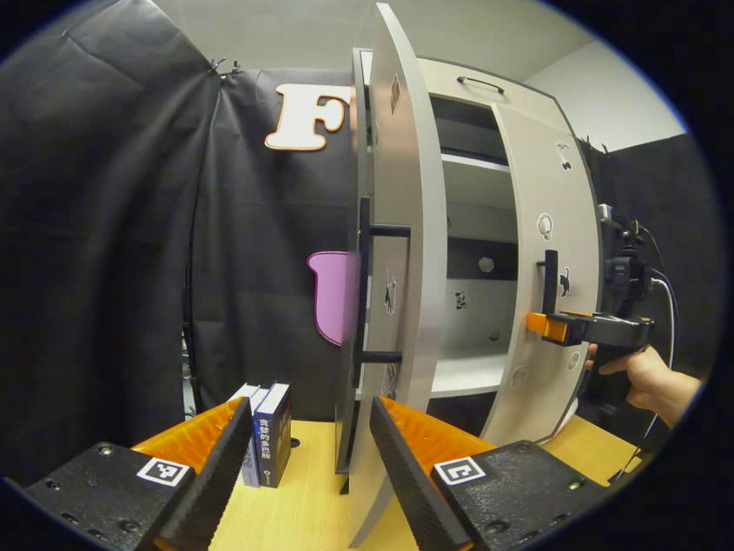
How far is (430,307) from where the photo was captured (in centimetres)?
15.5

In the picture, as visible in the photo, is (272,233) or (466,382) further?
(272,233)

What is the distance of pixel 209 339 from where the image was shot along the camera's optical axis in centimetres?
64.0

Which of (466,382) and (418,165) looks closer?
(418,165)

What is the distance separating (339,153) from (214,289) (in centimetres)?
56.5

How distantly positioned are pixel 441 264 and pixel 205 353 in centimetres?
72.0

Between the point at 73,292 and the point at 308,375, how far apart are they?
672mm

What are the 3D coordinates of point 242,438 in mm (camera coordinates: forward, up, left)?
(102, -90, 55)

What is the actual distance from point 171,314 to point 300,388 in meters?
0.46

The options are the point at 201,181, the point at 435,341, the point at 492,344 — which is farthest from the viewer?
the point at 492,344

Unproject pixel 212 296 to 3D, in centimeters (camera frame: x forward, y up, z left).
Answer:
(64.3, -6.4, 40.1)

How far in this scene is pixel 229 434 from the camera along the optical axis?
8.9 centimetres

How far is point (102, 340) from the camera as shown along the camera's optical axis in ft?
1.16

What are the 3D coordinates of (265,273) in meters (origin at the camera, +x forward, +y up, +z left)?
(0.732, 0.007, 0.280)

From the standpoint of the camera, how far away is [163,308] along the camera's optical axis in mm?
526

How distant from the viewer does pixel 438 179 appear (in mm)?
156

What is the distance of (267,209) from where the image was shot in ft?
2.37

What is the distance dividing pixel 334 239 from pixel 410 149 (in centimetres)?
59.6

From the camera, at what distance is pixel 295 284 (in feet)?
2.46

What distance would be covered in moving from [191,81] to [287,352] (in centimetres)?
96.9

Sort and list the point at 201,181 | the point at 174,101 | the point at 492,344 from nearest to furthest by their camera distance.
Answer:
the point at 174,101, the point at 201,181, the point at 492,344

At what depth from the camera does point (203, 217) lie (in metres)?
0.63

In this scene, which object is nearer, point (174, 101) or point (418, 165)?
point (418, 165)
